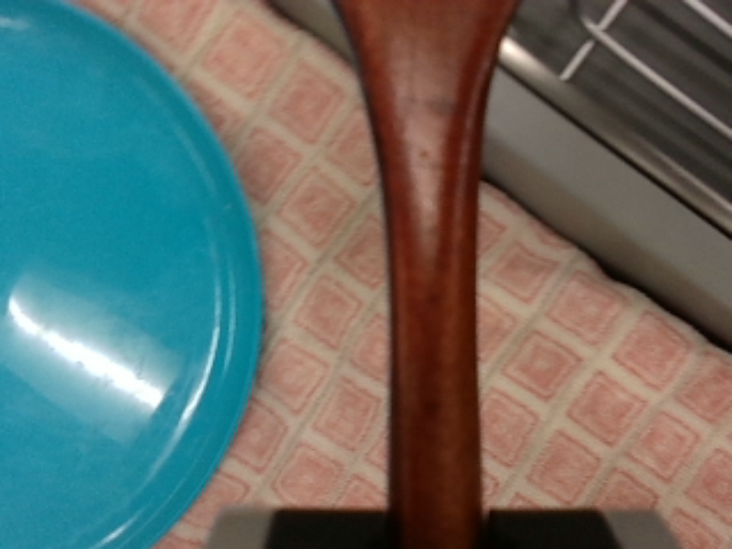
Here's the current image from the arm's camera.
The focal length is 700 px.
delta depth the surface at (671, 104) vs the surface at (559, 234) in millimeters? It's 59 millimetres deeper.
How far is the surface at (170, 255) from where the picture was taken in millimeters? 203 millimetres from the camera.
At what distance from the camera does the surface at (577, 364) appear in millimeters? Approximately 207 millimetres.
What's the range from the camera to the surface at (72, 504) in millimeters? It's 206 millimetres away.
Tell me the distance between the camera and the surface at (595, 131). (in millimeters) Looks like 187 millimetres.
In three-dimensional space, how far apart are the surface at (170, 255) and the surface at (72, 504) in millimeters? roughly 79 millimetres
